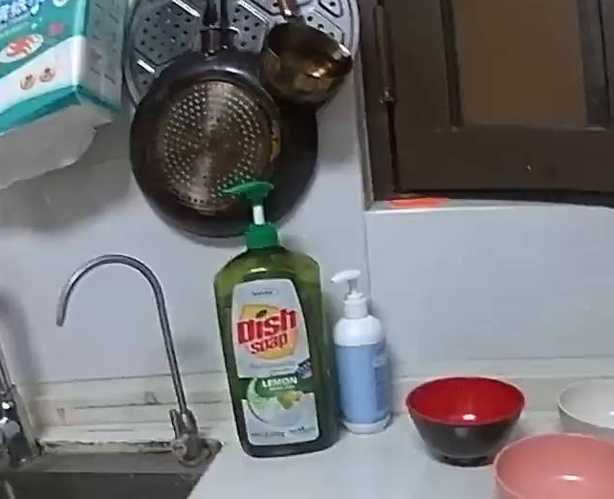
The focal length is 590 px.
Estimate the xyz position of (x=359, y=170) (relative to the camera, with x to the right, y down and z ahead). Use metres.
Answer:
(0.058, -0.093, 0.680)

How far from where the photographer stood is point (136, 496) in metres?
0.658

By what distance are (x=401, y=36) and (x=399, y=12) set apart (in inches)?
1.30

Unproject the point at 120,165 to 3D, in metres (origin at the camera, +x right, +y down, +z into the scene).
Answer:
(-0.237, -0.117, 0.733)

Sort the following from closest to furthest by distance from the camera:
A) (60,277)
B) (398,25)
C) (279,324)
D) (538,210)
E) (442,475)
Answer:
(442,475)
(279,324)
(538,210)
(398,25)
(60,277)

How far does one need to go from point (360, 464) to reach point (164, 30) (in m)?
0.567

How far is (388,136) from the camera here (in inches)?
28.83

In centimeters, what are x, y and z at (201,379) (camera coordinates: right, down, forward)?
(-14.1, 16.7, 75.4)

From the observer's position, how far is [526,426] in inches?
24.35

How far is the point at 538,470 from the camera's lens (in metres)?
0.467

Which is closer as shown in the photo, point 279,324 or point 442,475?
point 442,475

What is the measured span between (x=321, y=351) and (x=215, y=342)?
0.187 m

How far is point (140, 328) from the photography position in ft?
2.516

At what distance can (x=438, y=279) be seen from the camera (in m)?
0.680

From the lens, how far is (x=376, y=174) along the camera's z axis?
737 mm

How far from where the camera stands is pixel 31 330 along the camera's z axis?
80.2 cm

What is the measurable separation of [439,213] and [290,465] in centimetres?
33.0

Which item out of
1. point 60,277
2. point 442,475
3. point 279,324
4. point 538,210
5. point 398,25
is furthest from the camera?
point 60,277

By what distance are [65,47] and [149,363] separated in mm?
429

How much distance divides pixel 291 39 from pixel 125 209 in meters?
0.301

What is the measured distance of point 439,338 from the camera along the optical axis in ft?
2.265

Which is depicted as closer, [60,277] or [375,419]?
[375,419]
